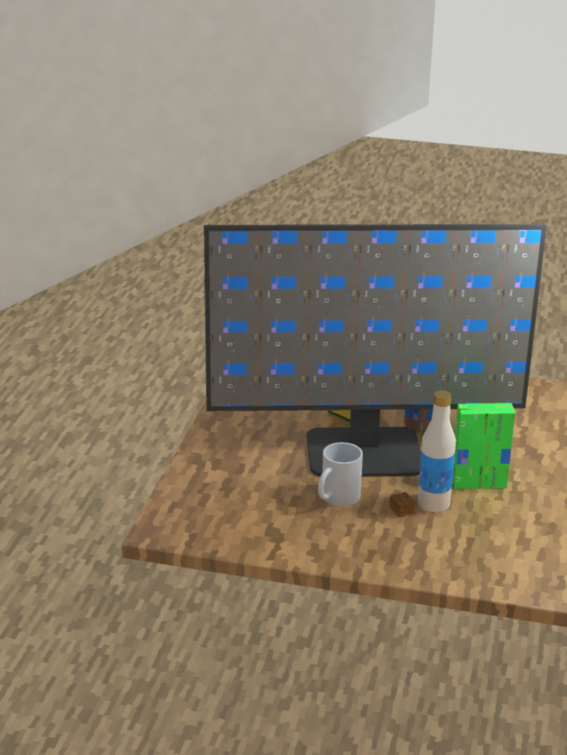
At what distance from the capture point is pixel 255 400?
2.616m

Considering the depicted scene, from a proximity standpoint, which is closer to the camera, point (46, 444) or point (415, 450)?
point (415, 450)

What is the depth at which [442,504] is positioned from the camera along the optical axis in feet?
8.238

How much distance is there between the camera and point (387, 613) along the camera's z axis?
370.3cm

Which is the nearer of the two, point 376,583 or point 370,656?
point 376,583

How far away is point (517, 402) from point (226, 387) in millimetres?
561

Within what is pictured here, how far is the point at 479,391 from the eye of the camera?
2.627 metres

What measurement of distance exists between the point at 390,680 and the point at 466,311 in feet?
4.211

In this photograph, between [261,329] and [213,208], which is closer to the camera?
[261,329]

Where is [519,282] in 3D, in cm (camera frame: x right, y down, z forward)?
(43.3, -17.4, 251.9)

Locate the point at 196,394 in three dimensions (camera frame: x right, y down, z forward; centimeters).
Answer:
(-30.2, 5.7, 473.4)

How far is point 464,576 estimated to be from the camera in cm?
234.5

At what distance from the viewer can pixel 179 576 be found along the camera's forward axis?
382.9cm

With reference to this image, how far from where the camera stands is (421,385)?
261.5 centimetres

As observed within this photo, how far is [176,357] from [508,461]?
2551mm

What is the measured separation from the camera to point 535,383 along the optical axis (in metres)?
2.947

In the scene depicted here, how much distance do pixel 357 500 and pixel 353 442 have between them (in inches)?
6.85
